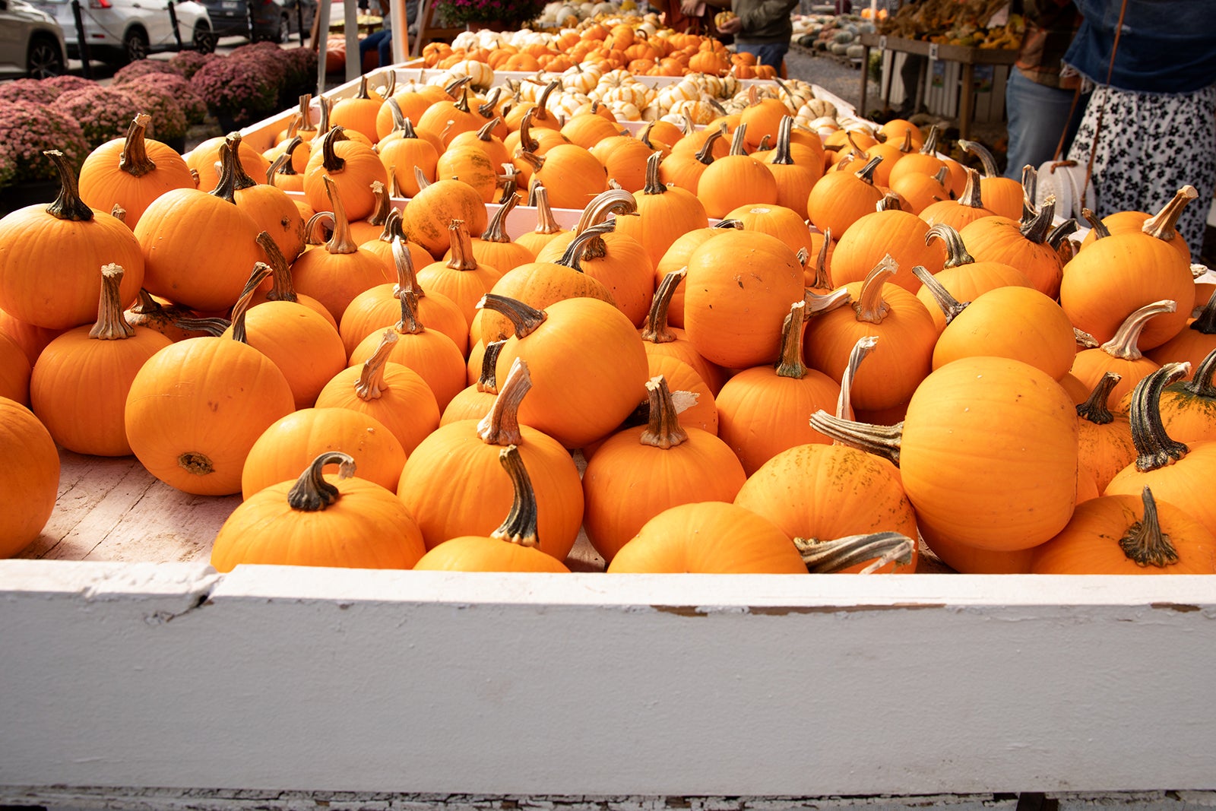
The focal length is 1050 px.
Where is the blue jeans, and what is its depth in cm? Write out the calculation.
Location: (1037, 121)
Edges: (1021, 178), (1043, 85)
Size in pixels = √((1043 - 1021)² + (178 - 85)²) = 96 px
Actual size ≈ 39.4 cm
Depth = focal length · actual size / size in pixels = 1050 · 39.4 / 96 = 430.9 cm
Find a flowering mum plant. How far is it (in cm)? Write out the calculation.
Location: (99, 112)
Edges: (52, 102), (134, 117)
Size in pixels = √((134 - 52)² + (117 - 102)²) = 83 px
Actual size ≈ 39.0 cm
Depth = focal length · actual size / size in pixels = 1050 · 39.0 / 83 = 493.4 cm
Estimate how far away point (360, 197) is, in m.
2.703
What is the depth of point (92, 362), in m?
2.053
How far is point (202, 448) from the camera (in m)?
1.975
